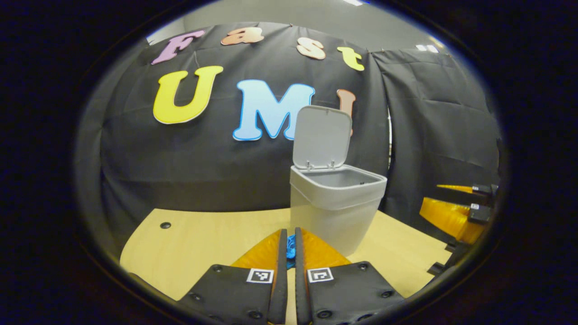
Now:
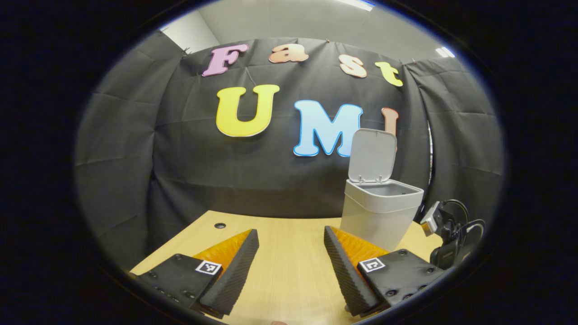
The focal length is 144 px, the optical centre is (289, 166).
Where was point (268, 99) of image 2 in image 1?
[209, 80]
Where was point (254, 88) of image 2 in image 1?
[196, 71]
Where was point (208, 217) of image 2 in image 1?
[154, 217]
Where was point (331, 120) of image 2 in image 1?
[278, 100]
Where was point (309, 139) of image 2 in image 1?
[252, 121]
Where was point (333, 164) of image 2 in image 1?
[279, 149]
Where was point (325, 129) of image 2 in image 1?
[270, 110]
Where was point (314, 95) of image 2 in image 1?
[261, 75]
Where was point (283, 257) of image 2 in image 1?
[232, 258]
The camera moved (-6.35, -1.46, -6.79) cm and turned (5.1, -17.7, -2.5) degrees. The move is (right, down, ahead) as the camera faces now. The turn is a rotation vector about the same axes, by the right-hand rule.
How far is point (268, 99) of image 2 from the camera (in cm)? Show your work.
Match in image 1: (209, 80)
Lens distortion: too large to triangulate
Depth ≈ 62.2 cm
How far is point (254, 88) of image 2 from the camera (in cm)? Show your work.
Match in image 1: (196, 71)
Lens distortion: too large to triangulate
Depth ≈ 61.8 cm
